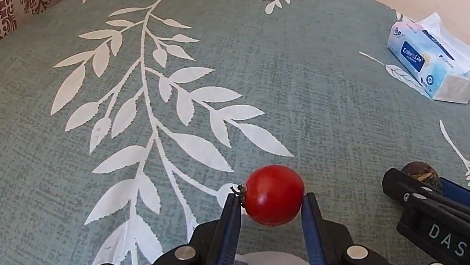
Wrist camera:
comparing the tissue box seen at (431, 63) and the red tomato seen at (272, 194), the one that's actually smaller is the red tomato.
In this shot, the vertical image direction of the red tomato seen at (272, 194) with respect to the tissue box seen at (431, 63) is down.
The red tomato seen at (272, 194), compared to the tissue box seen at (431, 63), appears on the left side in the image.
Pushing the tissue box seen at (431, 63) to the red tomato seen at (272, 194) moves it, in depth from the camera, closer
